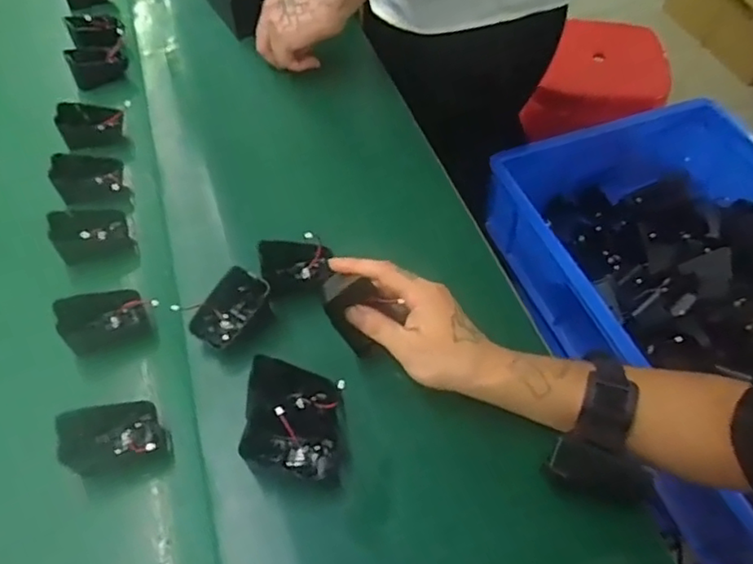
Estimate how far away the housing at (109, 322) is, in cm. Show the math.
Edge pixels: (56, 330), (147, 307)
Actual size ~ 8.0 cm
Apparent size = sqrt((147 - 56)**2 + (330 - 307)**2) = 94 px
Focal length ~ 620 px
Distance = focal length * actual size / apparent size = 620 * 8.0 / 94 = 52.8 cm
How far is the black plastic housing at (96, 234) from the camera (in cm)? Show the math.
Edge pixels: (49, 239), (134, 240)
Actual size ~ 8.1 cm
Apparent size = sqrt((134 - 49)**2 + (240 - 239)**2) = 85 px
Distance = focal length * actual size / apparent size = 620 * 8.1 / 85 = 59.1 cm
